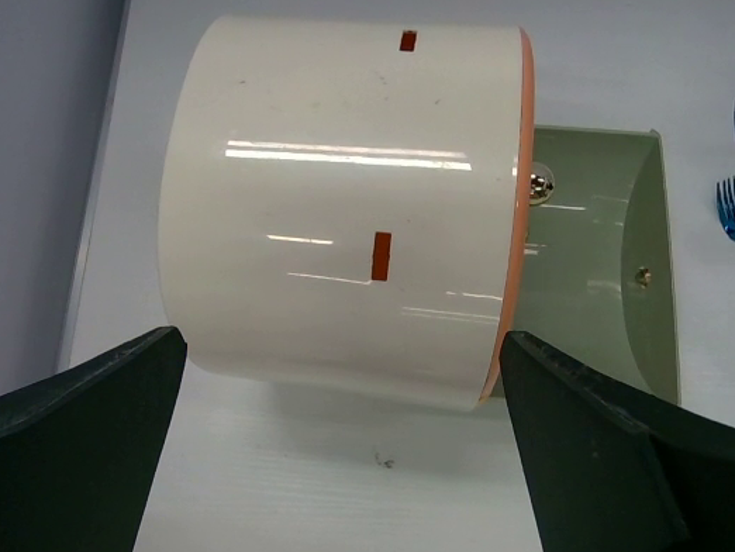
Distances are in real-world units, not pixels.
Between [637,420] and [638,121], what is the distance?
0.51 metres

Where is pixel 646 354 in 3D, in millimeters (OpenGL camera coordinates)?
(216, -61, -425)

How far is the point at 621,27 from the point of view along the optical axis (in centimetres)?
54.8

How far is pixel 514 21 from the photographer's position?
556mm

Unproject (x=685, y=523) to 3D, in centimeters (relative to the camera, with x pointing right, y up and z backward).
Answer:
(4.0, -3.1, -6.8)

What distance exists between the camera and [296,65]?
0.27 meters

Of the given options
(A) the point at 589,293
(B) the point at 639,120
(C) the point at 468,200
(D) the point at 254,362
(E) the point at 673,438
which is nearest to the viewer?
(E) the point at 673,438

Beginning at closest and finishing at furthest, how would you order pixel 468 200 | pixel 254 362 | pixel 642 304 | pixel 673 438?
pixel 673 438 < pixel 468 200 < pixel 254 362 < pixel 642 304

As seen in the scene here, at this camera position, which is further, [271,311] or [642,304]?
[642,304]

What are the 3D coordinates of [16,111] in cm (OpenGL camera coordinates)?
(-30.7, 14.3, -47.3)

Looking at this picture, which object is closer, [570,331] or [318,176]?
[318,176]

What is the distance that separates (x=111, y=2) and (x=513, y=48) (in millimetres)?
515

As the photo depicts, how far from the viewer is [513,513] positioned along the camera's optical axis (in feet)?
1.42

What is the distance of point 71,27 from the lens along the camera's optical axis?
53.6 centimetres

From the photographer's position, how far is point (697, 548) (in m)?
0.07

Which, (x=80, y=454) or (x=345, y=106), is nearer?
(x=80, y=454)

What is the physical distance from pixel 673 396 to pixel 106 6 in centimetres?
65.3

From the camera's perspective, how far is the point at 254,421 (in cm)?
46.2

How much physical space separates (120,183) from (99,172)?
1.18 inches

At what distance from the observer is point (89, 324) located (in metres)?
0.49

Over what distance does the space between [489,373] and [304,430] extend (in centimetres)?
23.9

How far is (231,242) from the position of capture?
24.5 centimetres
